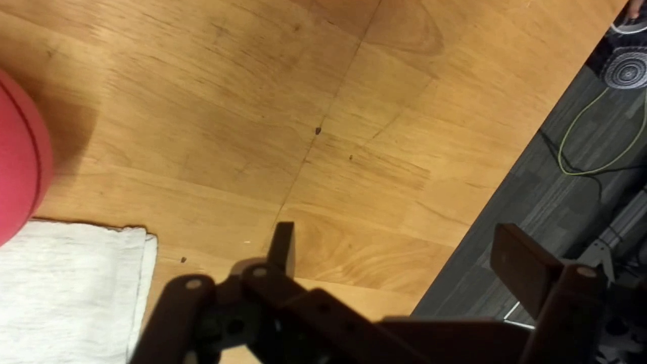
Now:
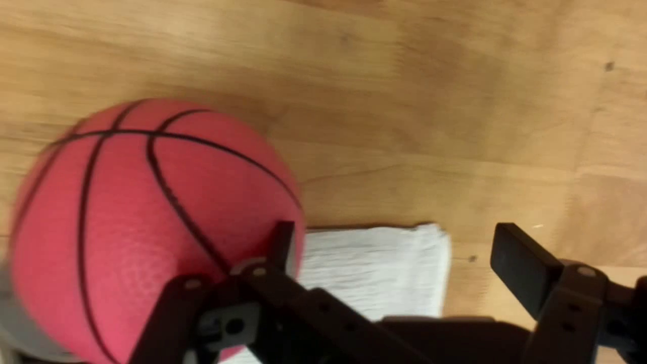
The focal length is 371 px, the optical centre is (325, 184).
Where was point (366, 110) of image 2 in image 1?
[73, 120]
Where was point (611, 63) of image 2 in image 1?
[320, 129]
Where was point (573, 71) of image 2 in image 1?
[286, 128]
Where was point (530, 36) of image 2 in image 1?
[247, 93]
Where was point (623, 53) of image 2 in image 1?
[331, 123]
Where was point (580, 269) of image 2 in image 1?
on the gripper
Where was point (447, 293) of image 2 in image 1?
[159, 285]
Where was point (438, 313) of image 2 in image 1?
[147, 300]
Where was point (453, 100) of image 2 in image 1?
[169, 129]
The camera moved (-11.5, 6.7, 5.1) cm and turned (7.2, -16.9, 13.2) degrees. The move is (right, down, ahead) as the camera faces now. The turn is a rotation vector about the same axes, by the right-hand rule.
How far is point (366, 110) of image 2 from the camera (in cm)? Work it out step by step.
Match in image 1: (73, 120)
Lens distortion: small
With the camera's turn undone = (73, 120) rotated by (-7.2, 16.9, -13.2) degrees = (208, 212)
Shift in x = 208 - 366 = -158 px
Pixels from centre = 208 - 325 = -117 px
Depth = (focal length × move right - pixels from centre × move ahead) / shift = (371 × (-11.5) - (-117) × 5.1) / (-158) = (-4266.5 - (-596.7)) / (-158) = -3669.8 / (-158) = 23.2 cm
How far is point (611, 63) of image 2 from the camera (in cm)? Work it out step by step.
Match in image 1: (320, 129)
Lens distortion: small
With the camera's turn undone = (320, 129) rotated by (-7.2, 16.9, -13.2) degrees = (423, 165)
Shift in x = 423 - 611 = -188 px
Pixels from centre = 423 - 325 = 98 px
Depth = (focal length × move right - pixels from centre × move ahead) / shift = (371 × (-11.5) - 98 × 5.1) / (-188) = (-4266.5 - 499.8) / (-188) = -4766.3 / (-188) = 25.4 cm
